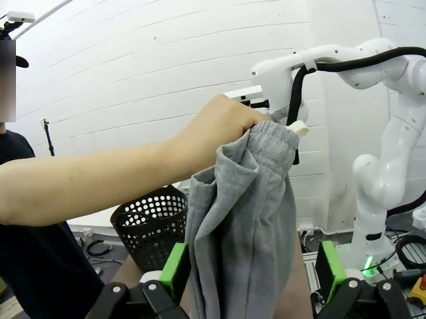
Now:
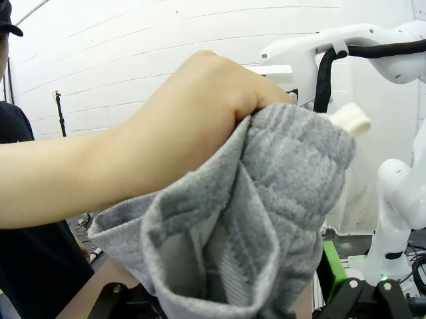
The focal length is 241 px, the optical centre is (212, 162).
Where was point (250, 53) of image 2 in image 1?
[226, 72]
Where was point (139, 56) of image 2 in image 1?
[121, 81]
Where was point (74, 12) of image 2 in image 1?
[55, 41]
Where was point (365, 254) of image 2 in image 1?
[350, 241]
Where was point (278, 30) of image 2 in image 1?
[251, 49]
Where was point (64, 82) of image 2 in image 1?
[50, 110]
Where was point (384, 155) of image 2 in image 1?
[360, 154]
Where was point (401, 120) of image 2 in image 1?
[373, 120]
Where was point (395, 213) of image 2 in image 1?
[370, 199]
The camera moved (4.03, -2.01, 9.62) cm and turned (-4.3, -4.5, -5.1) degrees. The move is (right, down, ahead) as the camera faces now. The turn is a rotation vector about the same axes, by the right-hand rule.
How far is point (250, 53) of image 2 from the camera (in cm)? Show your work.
Match in image 1: (226, 72)
Lens distortion: too large to triangulate
Depth ≈ 151.9 cm
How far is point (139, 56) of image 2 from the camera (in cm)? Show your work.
Match in image 1: (121, 81)
Lens distortion: too large to triangulate
Depth ≈ 171.4 cm
